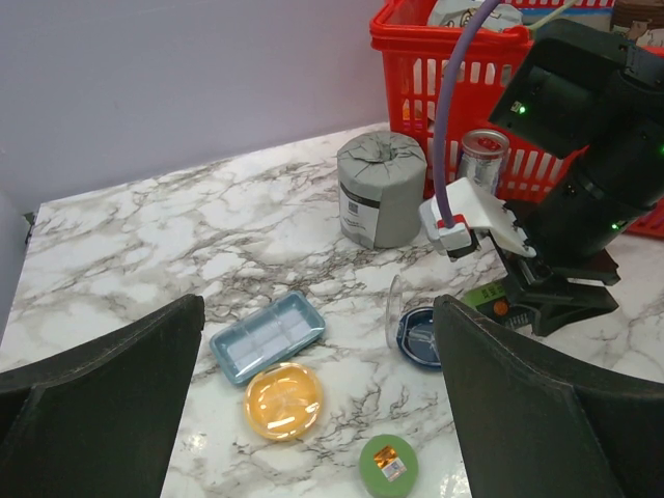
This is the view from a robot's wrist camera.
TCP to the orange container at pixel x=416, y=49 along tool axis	13.8 inches
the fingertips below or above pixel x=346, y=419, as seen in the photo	above
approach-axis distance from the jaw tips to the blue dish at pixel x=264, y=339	5.1 inches
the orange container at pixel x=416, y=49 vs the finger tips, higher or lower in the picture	higher
